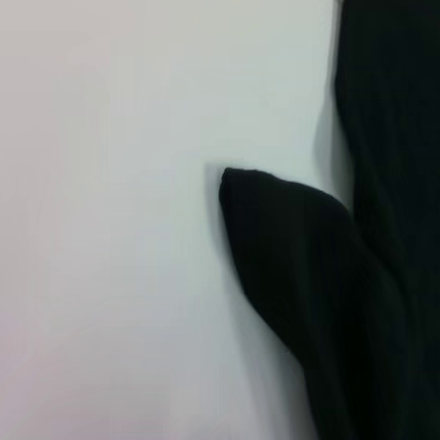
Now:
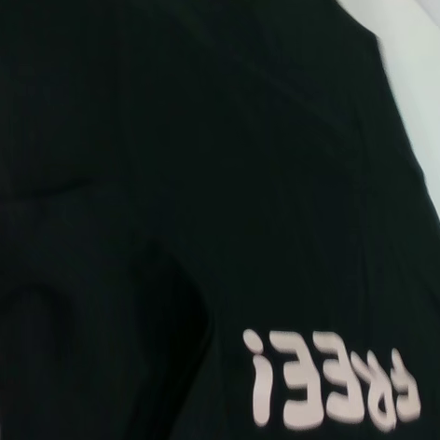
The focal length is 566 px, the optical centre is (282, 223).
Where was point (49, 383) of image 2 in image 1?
[418, 373]
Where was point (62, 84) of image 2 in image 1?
[431, 129]
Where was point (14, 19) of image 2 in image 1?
[404, 72]
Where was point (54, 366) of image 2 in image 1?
[421, 361]
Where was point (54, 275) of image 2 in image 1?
[421, 286]
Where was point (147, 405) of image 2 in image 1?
out of view
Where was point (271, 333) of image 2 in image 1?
out of view
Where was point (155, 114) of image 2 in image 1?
out of view
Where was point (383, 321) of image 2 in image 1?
out of view
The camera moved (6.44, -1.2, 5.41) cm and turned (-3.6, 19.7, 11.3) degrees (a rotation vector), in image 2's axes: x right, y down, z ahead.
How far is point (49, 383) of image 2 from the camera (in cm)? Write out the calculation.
In image 1: (418, 373)
Lens distortion: small
With the camera's turn undone = (418, 373) rotated by (3.6, -19.7, -11.3) degrees = (243, 322)
Disparity in x = 243 - 49 = 194 px
Pixels from centre = 243 - 282 = -39 px
Depth = (focal length * move right - pixels from centre * move ahead) / disparity = (566 * 6.44 - (-39) * 5.41) / 194 = (3645.04 - (-210.99)) / 194 = 3856.03 / 194 = 19.9 cm
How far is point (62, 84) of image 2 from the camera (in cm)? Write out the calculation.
In image 1: (431, 129)
Lens distortion: small
With the camera's turn undone = (431, 129) rotated by (3.6, -19.7, -11.3) degrees = (210, 87)
Disparity in x = 210 - 62 = 148 px
Pixels from centre = 210 - 282 = -72 px
Depth = (focal length * move right - pixels from centre * move ahead) / disparity = (566 * 6.44 - (-72) * 5.41) / 148 = (3645.04 - (-389.52)) / 148 = 4034.56 / 148 = 27.3 cm
